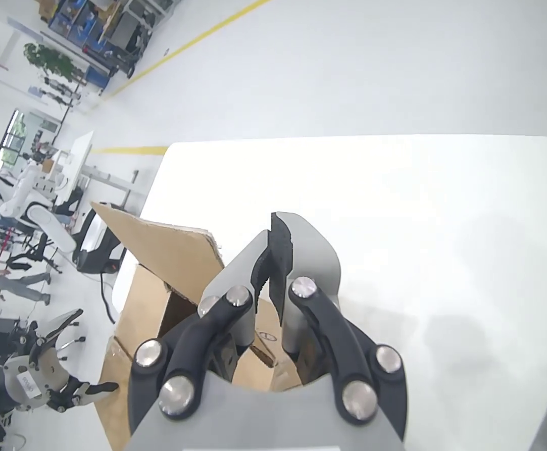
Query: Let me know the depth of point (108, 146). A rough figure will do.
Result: about 396 cm
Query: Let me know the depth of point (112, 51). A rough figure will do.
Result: about 420 cm
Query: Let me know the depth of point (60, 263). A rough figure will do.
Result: about 349 cm
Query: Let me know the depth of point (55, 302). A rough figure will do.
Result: about 320 cm
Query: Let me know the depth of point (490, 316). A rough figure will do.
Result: about 22 cm
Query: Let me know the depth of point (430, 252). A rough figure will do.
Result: about 27 cm
